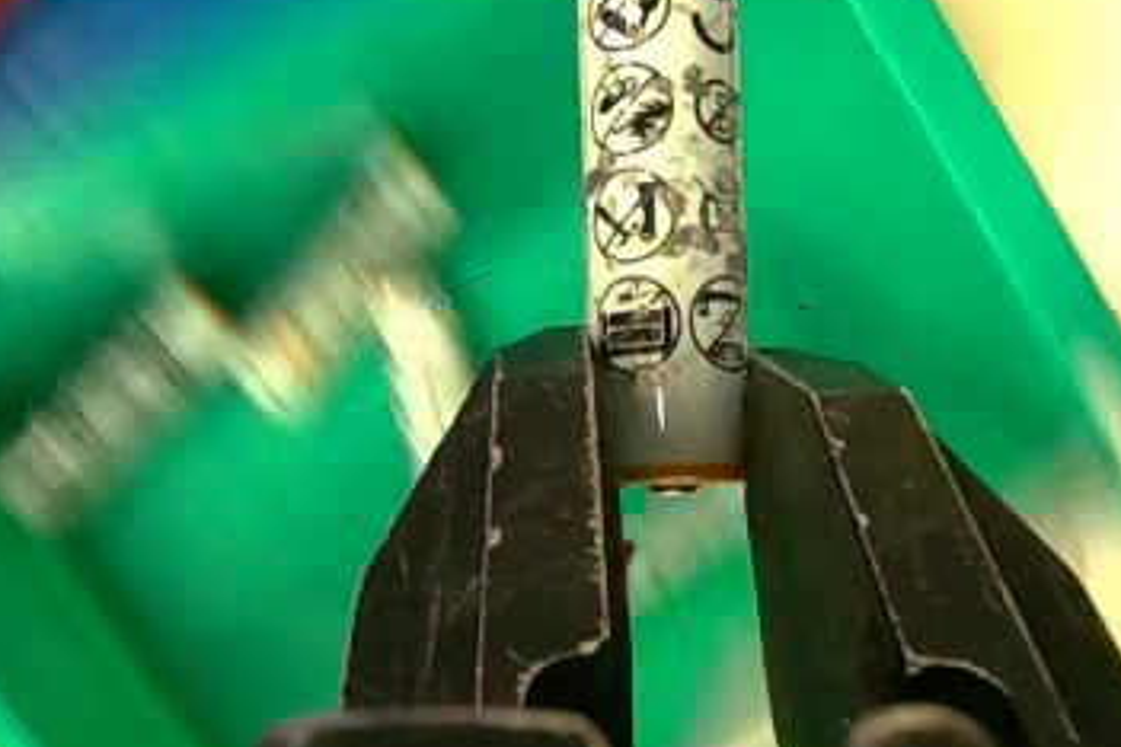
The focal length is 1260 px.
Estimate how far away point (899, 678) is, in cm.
6.5
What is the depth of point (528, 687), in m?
0.061
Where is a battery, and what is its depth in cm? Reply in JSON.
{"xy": [662, 167], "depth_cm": 10.1}
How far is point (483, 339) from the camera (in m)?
0.205
